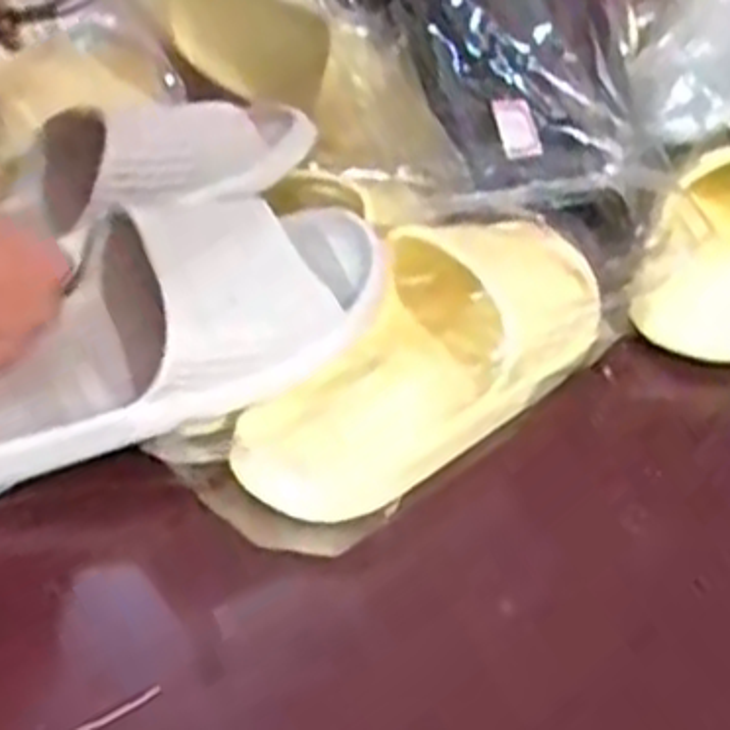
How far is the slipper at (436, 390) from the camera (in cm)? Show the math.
Edge pixels: (542, 225), (302, 521)
Physical size across the line of sight ~ 19.4 cm
Size in the image = sqrt((542 - 302)**2 + (521 - 225)**2) = 381 px
Focal length ~ 1250 px
Depth = focal length * physical size / size in the image = 1250 * 19.4 / 381 = 63.6 cm
